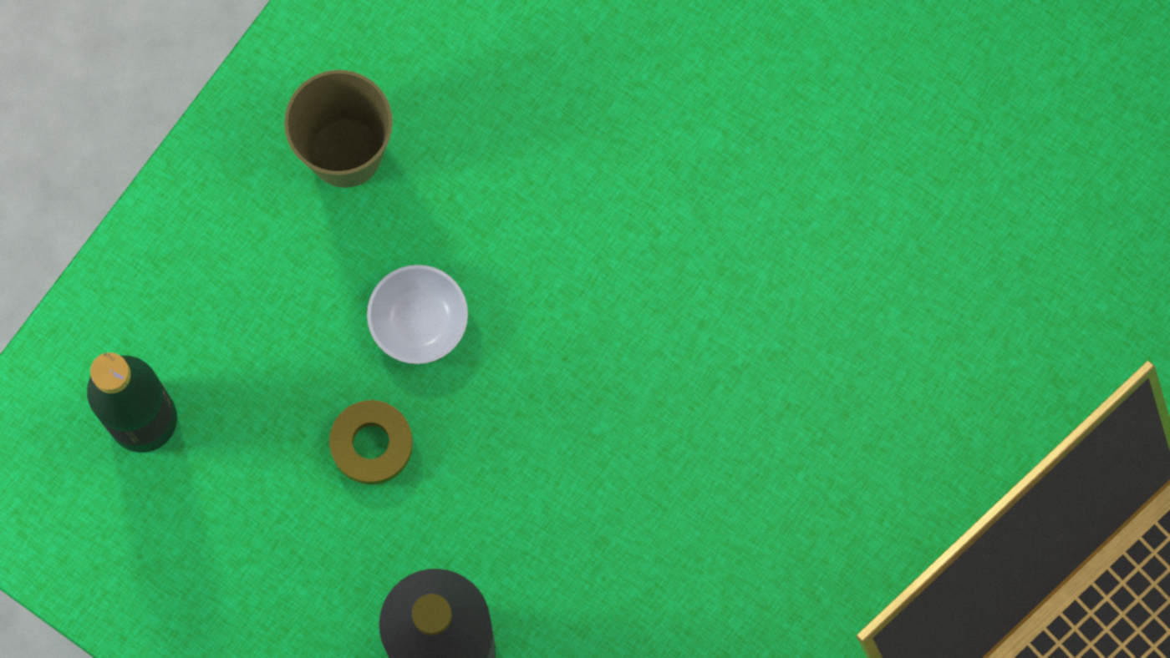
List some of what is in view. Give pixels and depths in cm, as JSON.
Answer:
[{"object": "bottle", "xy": [131, 402], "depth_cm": 288.7}]

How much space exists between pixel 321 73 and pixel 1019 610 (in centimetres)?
74.3

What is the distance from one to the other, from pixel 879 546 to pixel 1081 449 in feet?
0.78

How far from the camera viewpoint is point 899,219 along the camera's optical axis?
10.154 feet

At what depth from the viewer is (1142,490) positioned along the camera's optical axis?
3008 mm

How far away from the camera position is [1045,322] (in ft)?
10.10

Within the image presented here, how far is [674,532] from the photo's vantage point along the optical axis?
9.979 ft

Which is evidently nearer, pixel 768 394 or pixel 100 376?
pixel 100 376

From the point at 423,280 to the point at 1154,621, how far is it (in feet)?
2.26

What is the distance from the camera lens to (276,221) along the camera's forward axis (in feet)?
10.14

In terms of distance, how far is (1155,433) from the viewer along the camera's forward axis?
2.96 m

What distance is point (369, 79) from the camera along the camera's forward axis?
3004mm

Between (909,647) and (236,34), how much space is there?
1.42m

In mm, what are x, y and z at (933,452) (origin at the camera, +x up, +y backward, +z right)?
(-106, -3057, 299)

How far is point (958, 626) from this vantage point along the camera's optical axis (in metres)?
2.93

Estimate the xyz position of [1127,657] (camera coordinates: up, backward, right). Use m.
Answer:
(-0.279, -3.012, 0.460)

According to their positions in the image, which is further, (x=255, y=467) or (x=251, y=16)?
(x=251, y=16)

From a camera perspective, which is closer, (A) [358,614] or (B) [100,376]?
(B) [100,376]
